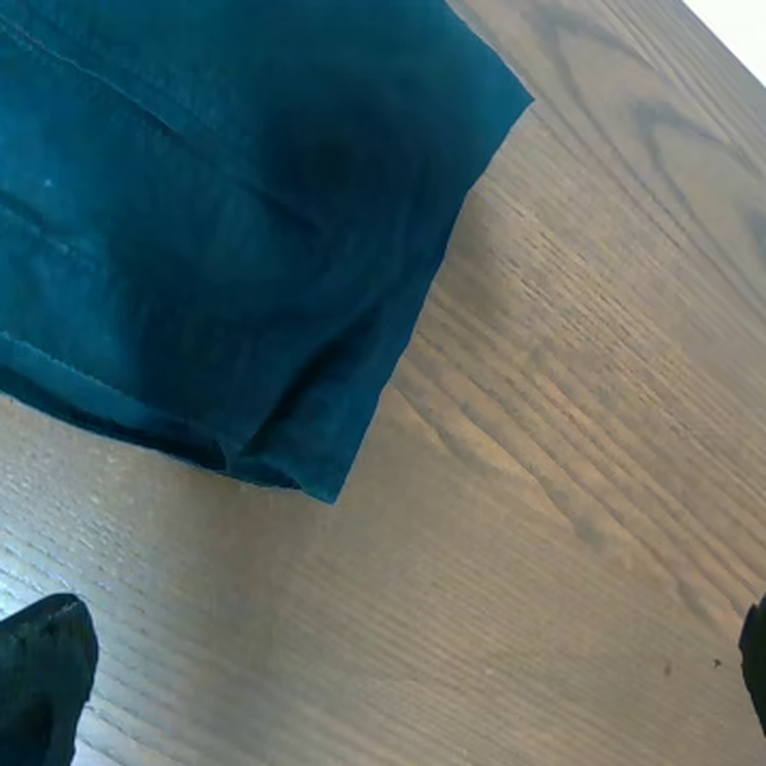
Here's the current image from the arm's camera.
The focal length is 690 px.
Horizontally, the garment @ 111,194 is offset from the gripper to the left.
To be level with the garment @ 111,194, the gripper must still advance 18.4 cm.
